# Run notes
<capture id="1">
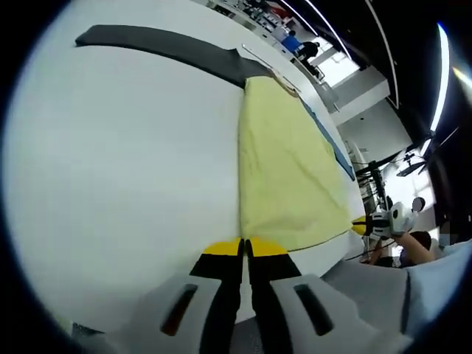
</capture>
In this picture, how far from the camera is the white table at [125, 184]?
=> Approx. 3.3 inches
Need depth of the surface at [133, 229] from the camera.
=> Approx. 3.0 inches
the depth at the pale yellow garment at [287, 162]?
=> Approx. 8.7 inches
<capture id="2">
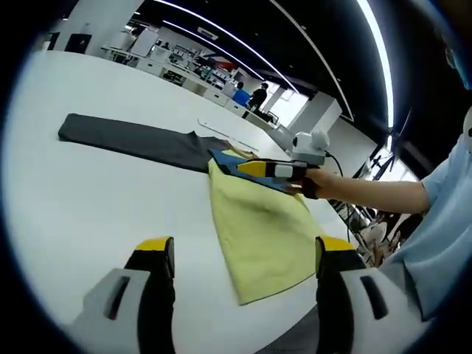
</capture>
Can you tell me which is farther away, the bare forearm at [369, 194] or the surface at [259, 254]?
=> The bare forearm at [369, 194]
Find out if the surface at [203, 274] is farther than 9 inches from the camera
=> No
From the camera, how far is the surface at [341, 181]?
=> Approx. 11.3 inches
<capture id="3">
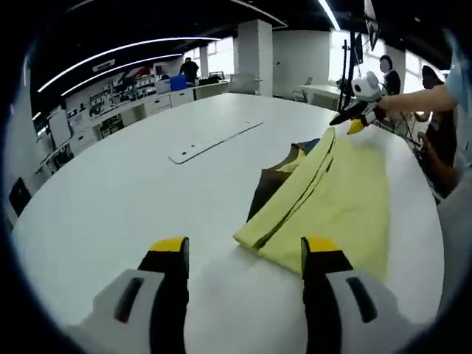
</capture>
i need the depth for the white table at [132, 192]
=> Approx. 8.9 inches
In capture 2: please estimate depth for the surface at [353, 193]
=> Approx. 10.9 inches
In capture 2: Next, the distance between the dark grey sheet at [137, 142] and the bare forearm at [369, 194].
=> Approx. 19.1 inches
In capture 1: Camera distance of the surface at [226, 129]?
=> Approx. 6.6 inches
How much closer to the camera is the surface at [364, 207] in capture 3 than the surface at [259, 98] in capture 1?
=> 2.6 inches
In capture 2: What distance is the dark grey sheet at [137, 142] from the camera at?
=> Approx. 9.0 inches
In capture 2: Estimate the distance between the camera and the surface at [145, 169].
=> Approx. 7.9 inches
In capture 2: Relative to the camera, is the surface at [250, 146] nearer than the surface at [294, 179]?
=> No
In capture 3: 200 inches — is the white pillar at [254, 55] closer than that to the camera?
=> Yes
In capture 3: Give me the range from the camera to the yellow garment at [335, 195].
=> Approx. 7.9 inches
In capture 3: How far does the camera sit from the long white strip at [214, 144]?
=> Approx. 13.7 inches
